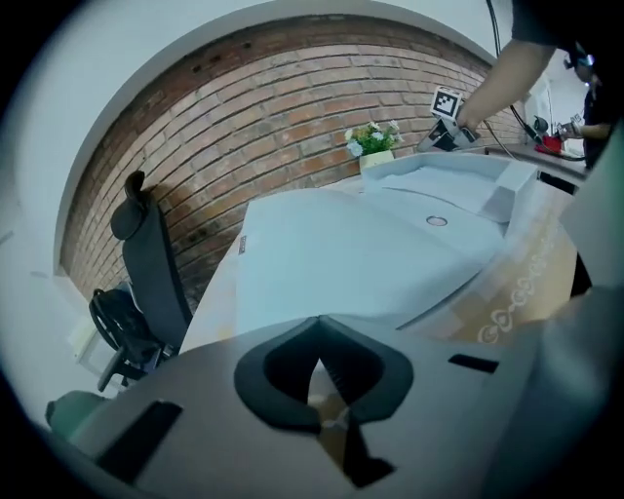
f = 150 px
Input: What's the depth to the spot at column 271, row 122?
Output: roughly 39.6 centimetres
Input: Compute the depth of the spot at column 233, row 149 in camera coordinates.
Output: roughly 41.2 centimetres
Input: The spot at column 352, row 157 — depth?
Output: roughly 50.1 centimetres
